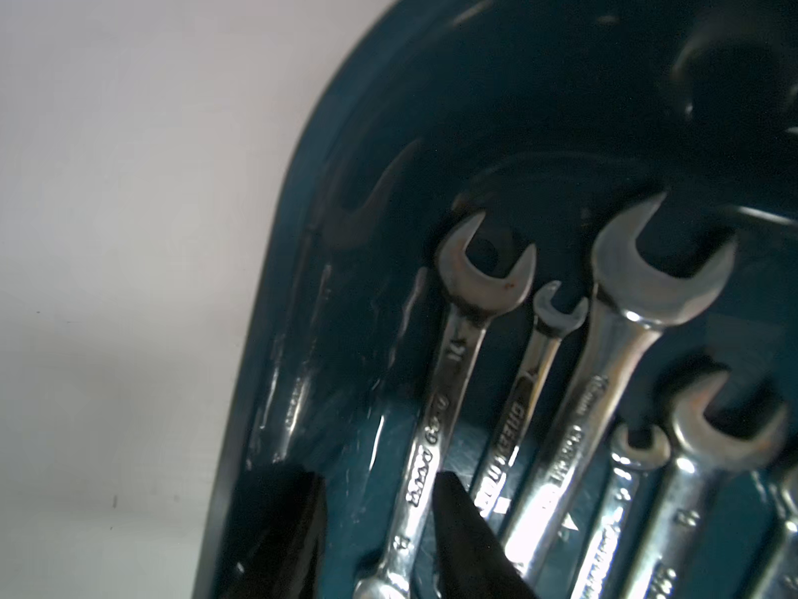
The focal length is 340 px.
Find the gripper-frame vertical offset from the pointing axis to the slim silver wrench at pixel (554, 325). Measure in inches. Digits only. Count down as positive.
-1.4
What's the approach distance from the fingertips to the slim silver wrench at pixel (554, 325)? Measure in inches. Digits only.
1.0
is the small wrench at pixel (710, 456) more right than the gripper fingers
yes
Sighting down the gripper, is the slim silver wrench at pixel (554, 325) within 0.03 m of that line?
no
